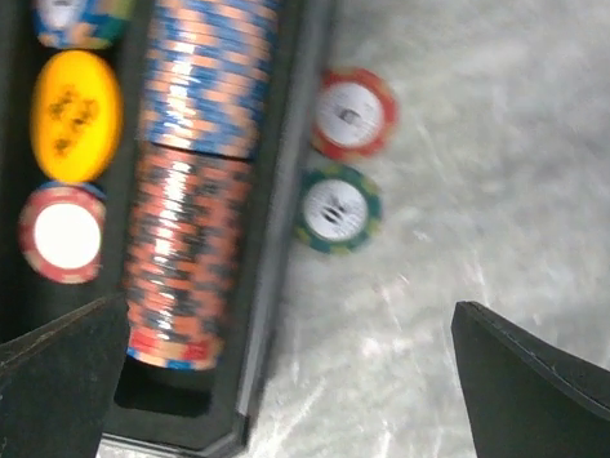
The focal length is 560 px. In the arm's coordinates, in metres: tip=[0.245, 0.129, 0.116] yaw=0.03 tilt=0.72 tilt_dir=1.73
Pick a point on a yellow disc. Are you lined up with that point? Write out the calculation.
Yellow disc: at (76, 92)
Going straight down, the gripper lands at: (324, 245)
Offset right in the picture ≈ -0.086 m
Offset up in the picture ≈ 0.064 m
Picture right, in the arm's axes = (cos(yaw), sin(yaw)) = (cos(0.03), sin(0.03)) = (1.000, 0.030)
Picture up, in the arm's axes = (-sin(yaw), cos(yaw)) = (-0.030, 1.000)
Move = offset right * picture right + offset up * picture up = -0.086 * (1.000, 0.030) + 0.064 * (-0.030, 1.000) = (-0.088, 0.061) m
New position = tip + move = (0.245, 0.129) + (-0.088, 0.061) = (0.157, 0.190) m
Length of the move = sqrt((-0.088)^2 + 0.061^2) = 0.107 m
Lined up (within 0.02 m)? 0.107 >= 0.02, so no
